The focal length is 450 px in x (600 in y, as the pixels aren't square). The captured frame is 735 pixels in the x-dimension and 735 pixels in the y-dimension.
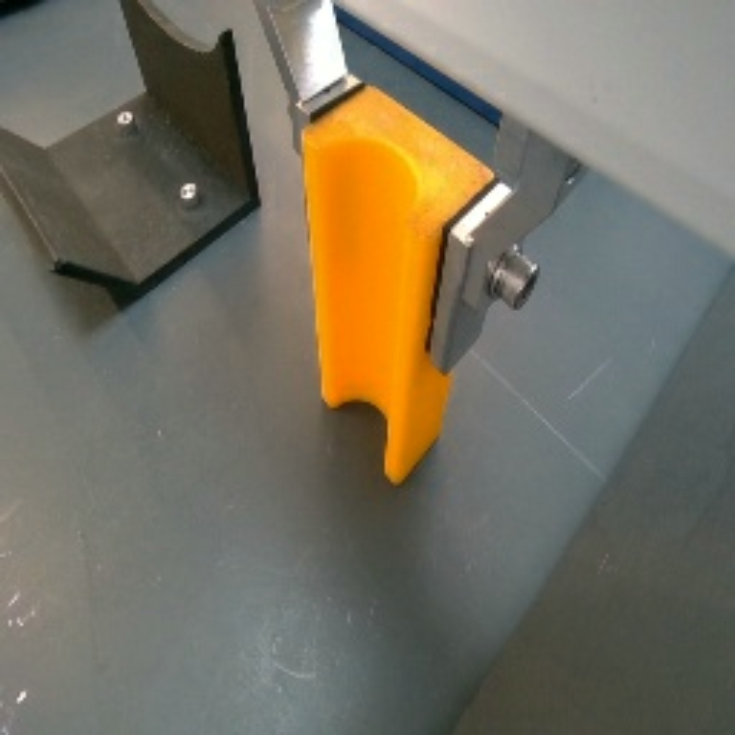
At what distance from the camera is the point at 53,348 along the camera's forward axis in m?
0.218

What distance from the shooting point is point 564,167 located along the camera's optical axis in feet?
0.292

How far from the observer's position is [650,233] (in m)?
0.256

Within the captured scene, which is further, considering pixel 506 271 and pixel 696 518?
pixel 696 518

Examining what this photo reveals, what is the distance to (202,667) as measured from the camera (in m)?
0.157

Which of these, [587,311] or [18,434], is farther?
[587,311]

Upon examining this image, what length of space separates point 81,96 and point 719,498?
0.400 m

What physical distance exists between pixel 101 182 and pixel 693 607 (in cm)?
31.2

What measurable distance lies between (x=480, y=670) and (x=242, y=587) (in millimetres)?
90

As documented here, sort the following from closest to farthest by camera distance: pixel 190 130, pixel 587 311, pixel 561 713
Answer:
pixel 561 713 → pixel 587 311 → pixel 190 130

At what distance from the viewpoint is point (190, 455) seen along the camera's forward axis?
0.193 m

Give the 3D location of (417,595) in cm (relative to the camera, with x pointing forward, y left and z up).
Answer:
(16.8, -2.2, -6.3)

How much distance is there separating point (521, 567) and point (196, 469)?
13.5cm

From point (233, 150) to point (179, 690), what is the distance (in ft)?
0.635

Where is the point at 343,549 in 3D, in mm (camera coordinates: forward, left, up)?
(176, 6, -53)

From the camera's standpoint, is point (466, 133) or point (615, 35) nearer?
point (615, 35)

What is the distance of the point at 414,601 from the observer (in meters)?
0.168

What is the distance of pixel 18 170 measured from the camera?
0.230 m

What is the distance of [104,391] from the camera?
207mm

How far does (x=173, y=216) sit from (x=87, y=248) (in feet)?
0.156

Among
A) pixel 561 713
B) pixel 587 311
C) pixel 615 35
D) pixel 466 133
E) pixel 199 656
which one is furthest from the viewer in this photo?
pixel 466 133

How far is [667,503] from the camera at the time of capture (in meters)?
0.156

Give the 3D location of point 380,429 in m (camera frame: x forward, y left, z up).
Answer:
(0.200, -0.009, -0.019)
